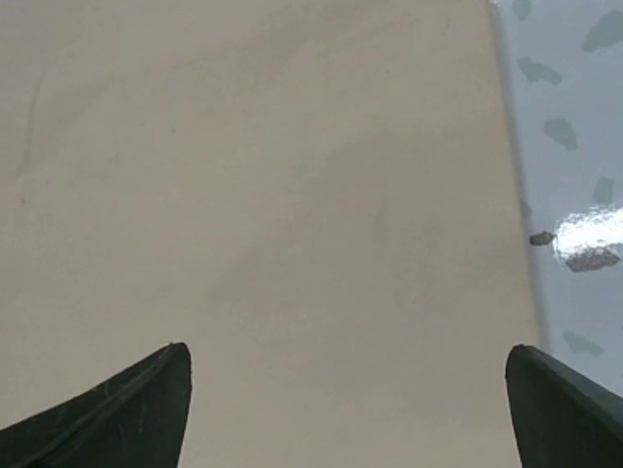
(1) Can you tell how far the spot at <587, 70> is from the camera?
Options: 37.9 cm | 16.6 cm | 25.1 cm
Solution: 25.1 cm
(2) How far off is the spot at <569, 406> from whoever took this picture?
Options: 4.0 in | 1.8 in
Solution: 4.0 in
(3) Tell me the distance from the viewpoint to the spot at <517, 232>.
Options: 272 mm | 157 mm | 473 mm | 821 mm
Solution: 272 mm
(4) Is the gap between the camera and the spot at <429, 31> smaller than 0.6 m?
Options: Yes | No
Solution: Yes
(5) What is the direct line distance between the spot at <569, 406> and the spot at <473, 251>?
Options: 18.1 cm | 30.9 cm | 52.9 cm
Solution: 18.1 cm
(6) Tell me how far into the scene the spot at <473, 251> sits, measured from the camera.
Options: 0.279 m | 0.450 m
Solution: 0.279 m
